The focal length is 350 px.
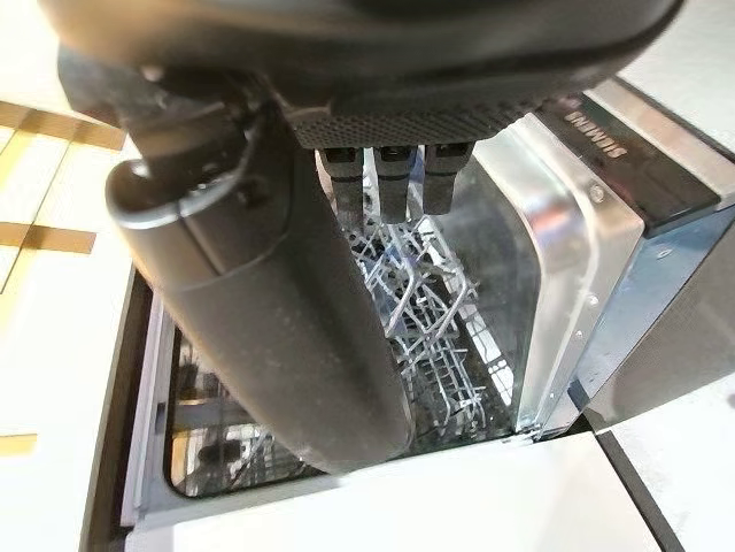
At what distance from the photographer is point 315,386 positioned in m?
0.066

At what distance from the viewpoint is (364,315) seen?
0.222 feet

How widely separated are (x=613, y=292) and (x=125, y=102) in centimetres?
23.4

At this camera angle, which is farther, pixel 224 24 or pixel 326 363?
pixel 326 363

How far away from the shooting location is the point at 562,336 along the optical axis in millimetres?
244

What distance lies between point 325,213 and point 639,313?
25.2 centimetres

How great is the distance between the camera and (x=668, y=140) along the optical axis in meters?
0.191

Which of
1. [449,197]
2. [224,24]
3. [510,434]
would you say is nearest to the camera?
[224,24]

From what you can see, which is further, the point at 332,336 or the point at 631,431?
the point at 631,431

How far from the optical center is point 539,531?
1.682 ft

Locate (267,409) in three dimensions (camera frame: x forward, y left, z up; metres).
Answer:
(0.068, 0.019, -0.024)

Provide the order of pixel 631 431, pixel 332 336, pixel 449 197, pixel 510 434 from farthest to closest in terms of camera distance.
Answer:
pixel 631 431
pixel 510 434
pixel 449 197
pixel 332 336

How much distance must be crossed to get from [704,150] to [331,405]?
0.239 m

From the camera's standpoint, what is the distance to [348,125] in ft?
0.204

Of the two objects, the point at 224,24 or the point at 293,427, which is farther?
the point at 293,427

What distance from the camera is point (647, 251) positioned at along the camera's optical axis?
177mm

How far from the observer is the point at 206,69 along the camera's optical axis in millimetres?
43

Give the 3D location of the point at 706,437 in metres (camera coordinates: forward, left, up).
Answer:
(0.586, -0.575, -0.251)

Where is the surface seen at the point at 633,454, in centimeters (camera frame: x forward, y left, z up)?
(67.4, -51.4, -31.9)

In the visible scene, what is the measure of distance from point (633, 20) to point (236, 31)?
4.9 centimetres

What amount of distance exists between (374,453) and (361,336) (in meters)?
0.036

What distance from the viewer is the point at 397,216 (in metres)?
0.163
